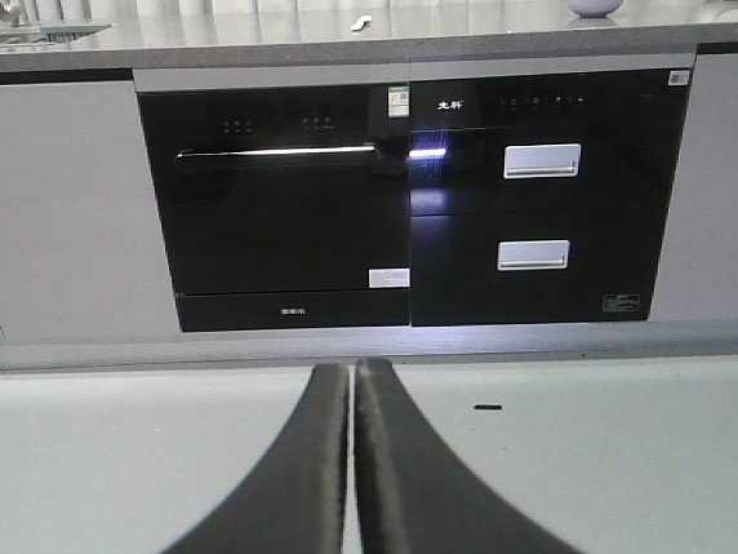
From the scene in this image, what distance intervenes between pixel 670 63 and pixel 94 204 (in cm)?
127.0

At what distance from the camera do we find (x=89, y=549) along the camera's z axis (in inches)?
46.27

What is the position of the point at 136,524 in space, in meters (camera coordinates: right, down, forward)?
(-0.436, 0.462, 1.223)

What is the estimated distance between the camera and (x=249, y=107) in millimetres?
1347

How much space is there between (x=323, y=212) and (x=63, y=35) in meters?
0.914

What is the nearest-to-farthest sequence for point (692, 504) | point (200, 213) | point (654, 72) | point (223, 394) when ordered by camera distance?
point (692, 504) < point (654, 72) < point (200, 213) < point (223, 394)

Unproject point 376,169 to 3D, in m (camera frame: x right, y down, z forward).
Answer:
(0.015, -0.238, 1.419)

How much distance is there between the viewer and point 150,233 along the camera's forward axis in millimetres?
1478

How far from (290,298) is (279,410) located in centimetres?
26.4

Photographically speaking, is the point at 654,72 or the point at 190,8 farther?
the point at 190,8

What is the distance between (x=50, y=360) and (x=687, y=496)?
4.863 ft

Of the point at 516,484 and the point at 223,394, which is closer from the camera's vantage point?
the point at 516,484

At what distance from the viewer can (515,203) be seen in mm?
1467

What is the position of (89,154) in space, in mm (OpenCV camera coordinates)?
(-612, -268, 1381)

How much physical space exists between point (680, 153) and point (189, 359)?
1264 mm

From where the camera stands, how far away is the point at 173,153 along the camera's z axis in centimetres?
138.8

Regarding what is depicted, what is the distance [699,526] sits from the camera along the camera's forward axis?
120.5cm

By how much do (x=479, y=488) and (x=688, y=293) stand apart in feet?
5.523

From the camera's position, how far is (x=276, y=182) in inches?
56.11

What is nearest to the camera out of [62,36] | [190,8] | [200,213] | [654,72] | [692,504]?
[692,504]

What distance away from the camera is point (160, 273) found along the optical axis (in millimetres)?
1531

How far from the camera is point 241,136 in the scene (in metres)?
1.375

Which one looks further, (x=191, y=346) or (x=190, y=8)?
(x=190, y=8)
